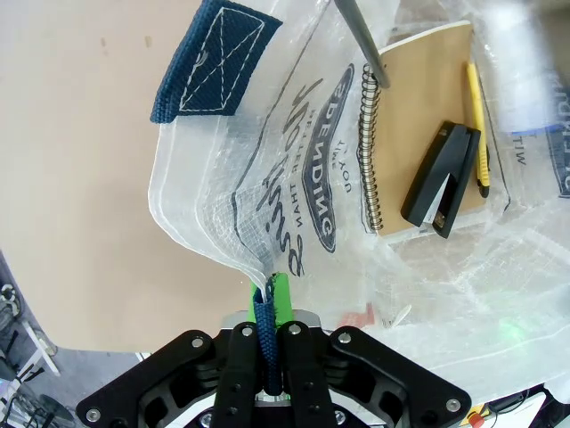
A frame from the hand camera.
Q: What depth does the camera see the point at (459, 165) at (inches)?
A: The depth is 10.0 in.
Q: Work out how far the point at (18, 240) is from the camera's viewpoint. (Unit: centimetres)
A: It's 35.8 cm away.
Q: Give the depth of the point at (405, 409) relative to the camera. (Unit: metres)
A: Around 0.078 m.
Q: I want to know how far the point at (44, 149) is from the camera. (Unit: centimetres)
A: About 32.0 cm from the camera.
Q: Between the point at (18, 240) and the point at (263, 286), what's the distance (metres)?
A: They're about 0.430 m apart.
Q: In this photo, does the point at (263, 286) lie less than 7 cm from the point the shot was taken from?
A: no
